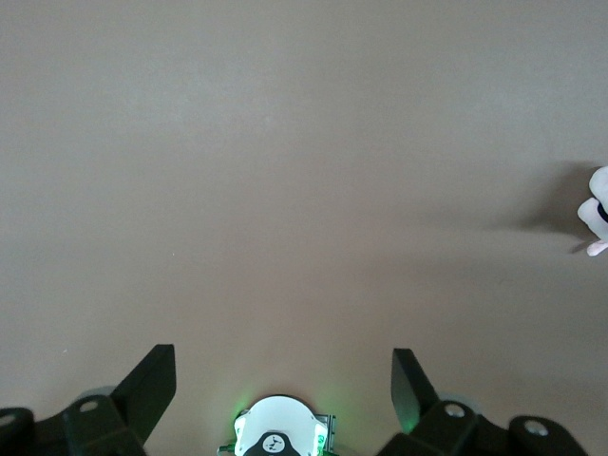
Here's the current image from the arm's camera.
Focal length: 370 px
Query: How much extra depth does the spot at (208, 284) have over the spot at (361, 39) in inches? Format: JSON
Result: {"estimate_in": 4.2}
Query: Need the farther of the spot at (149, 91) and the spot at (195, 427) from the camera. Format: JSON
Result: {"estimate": "spot at (195, 427)"}
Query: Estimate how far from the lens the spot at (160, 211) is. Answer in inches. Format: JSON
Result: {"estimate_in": 25.5}
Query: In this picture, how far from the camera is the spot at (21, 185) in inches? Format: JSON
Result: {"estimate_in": 25.8}
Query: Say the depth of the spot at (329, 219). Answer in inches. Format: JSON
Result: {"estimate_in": 24.8}
